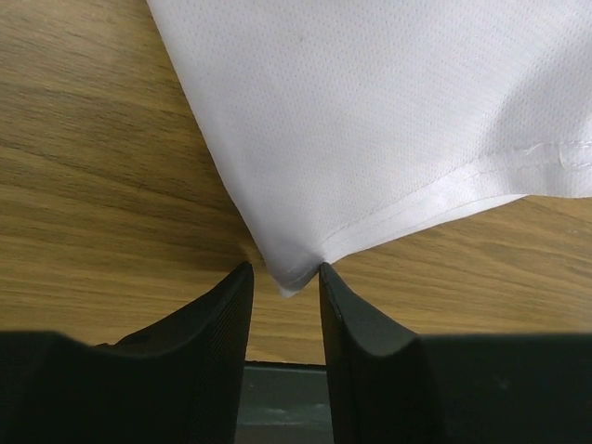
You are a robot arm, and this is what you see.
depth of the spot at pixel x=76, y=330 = 16 cm
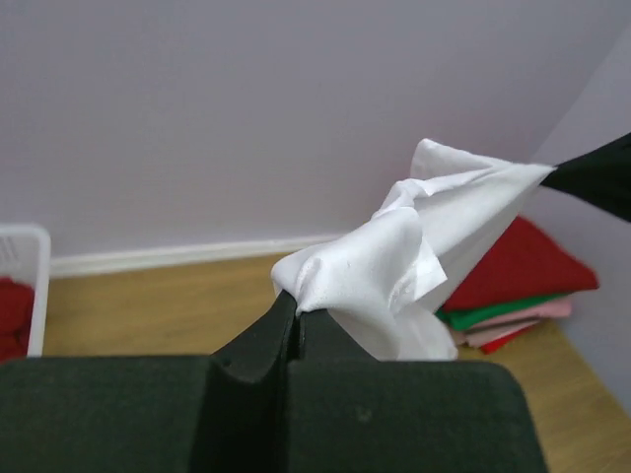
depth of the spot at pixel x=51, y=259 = 63 cm
